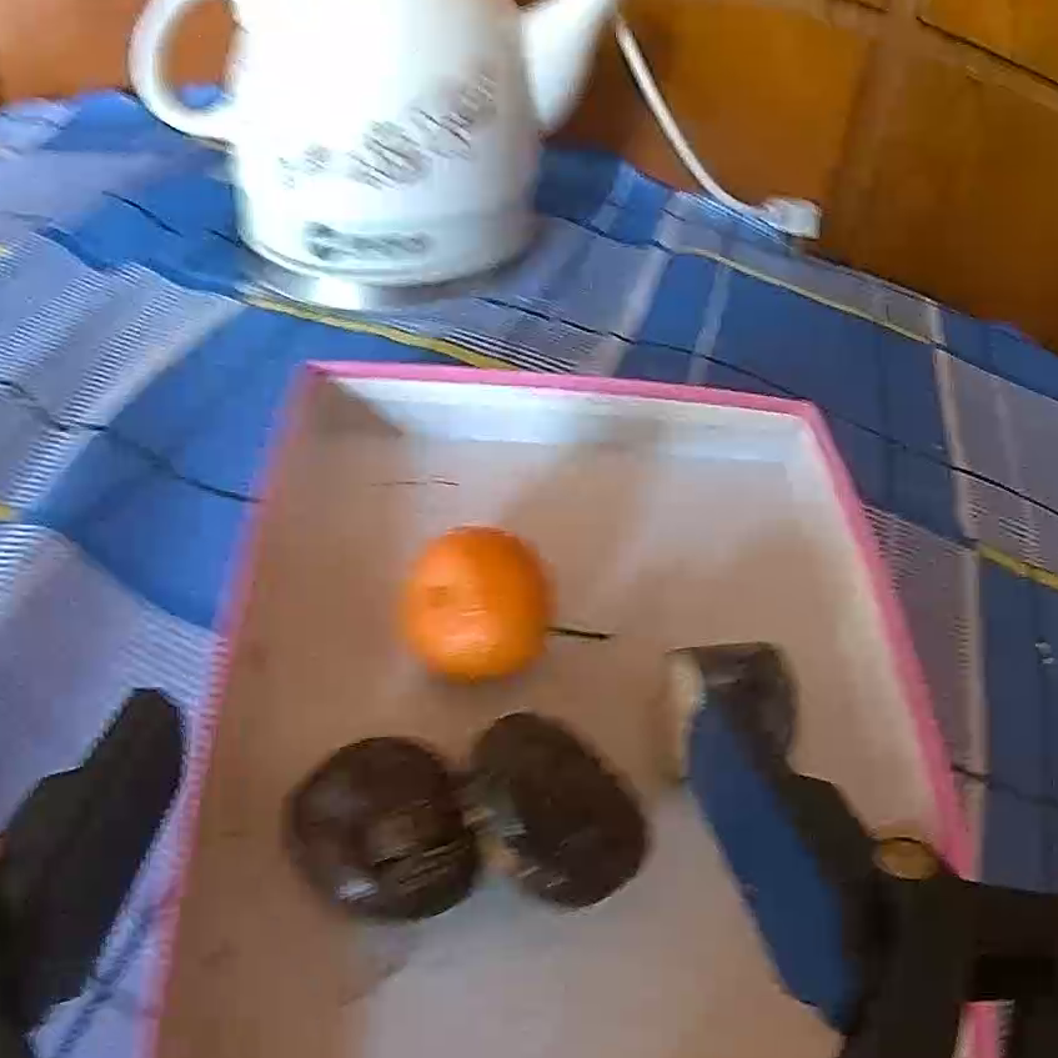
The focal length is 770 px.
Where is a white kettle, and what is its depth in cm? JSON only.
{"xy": [394, 99], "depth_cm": 28.4}
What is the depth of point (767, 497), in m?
0.264
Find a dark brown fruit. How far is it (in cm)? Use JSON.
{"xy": [380, 838], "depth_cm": 15.6}
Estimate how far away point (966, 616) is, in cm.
23.7
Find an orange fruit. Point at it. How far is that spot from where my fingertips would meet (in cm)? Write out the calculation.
Where the fingertips would meet: at (432, 688), depth ≈ 13.1 cm
Orange fruit: at (477, 590), depth ≈ 19.3 cm
Ahead = object depth - fingertip depth = 19.3 - 13.1 = 6.2 cm
Right of the fingertips ≈ 1.1 cm
Down from the fingertips ≈ -0.9 cm
Straight-line distance = √(ahead² + right² + down²) = √(6.2² + 1.1² + (-0.9)²) = 6.4 cm
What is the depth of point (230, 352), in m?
0.321
